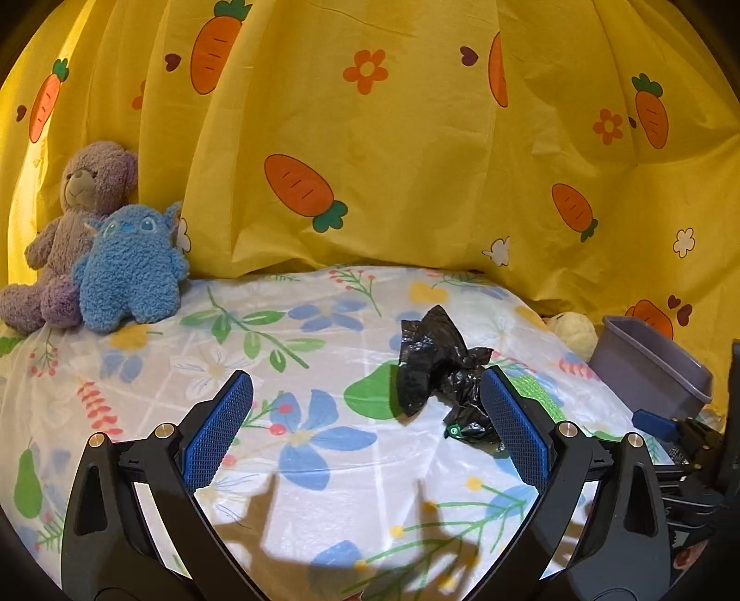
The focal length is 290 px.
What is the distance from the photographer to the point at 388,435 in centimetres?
22.1

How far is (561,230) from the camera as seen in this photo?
497 millimetres

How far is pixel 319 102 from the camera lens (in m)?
0.37

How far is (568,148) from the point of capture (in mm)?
413

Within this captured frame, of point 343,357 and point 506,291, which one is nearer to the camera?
point 343,357

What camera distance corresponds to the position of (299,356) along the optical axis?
0.30m

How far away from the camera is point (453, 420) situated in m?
0.22

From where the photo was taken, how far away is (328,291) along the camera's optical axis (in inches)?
16.76

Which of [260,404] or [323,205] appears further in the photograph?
[323,205]

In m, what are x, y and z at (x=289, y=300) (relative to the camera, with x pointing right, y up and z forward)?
(-0.112, -0.008, 0.398)

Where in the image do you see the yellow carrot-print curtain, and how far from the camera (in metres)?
(416, 162), 0.376 metres

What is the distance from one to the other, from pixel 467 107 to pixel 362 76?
17.7 cm

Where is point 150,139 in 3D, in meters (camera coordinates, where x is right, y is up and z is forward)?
(-0.343, 0.247, 0.296)

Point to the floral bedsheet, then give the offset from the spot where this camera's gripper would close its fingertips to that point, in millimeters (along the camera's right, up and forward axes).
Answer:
(323, 462), offset (-33, -96, 59)

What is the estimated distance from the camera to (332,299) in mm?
411

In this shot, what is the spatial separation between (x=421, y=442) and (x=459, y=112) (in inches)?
15.79

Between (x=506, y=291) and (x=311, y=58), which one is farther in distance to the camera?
(x=506, y=291)

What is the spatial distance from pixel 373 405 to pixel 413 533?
0.13 metres

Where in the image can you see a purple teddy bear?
[78,222]

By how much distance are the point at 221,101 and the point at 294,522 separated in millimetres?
438
